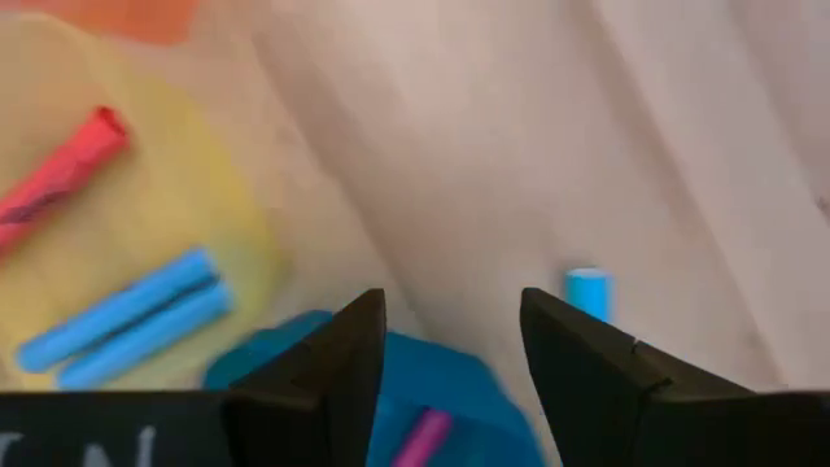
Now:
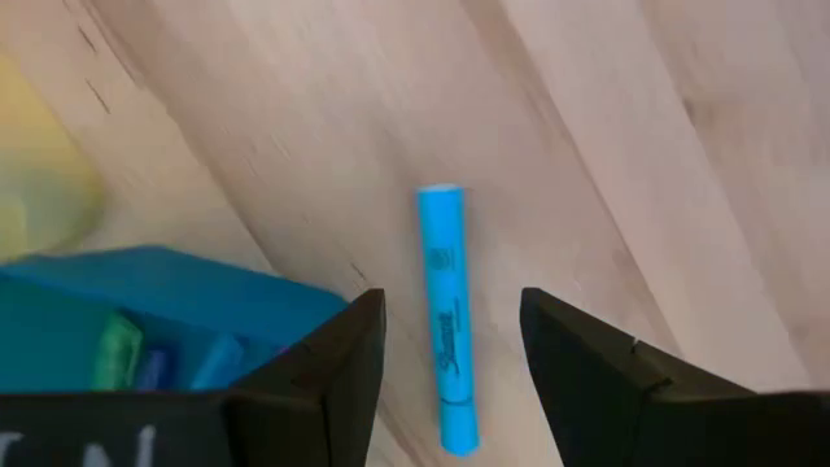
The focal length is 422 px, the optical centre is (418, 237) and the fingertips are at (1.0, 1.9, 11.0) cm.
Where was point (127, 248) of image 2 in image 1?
[303, 313]
